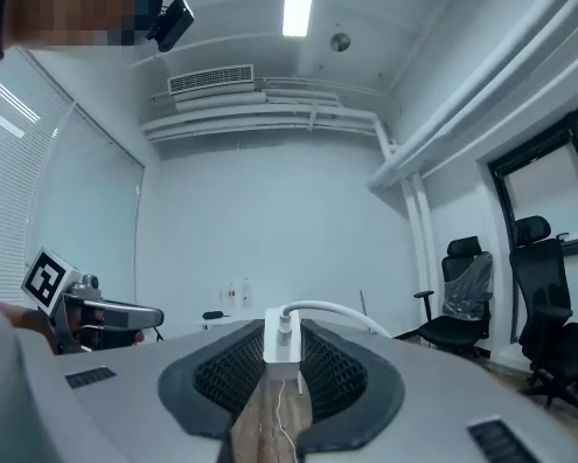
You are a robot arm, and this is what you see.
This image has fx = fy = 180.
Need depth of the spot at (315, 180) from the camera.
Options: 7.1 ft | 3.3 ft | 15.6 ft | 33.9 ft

7.1 ft

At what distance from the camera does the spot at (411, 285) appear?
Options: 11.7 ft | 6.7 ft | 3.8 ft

6.7 ft

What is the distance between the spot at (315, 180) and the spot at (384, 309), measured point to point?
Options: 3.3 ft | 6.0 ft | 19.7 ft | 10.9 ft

6.0 ft

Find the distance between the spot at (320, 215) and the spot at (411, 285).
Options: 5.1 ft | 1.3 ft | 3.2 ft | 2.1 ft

5.1 ft

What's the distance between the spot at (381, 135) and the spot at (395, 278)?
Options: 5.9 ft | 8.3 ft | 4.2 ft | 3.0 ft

5.9 ft

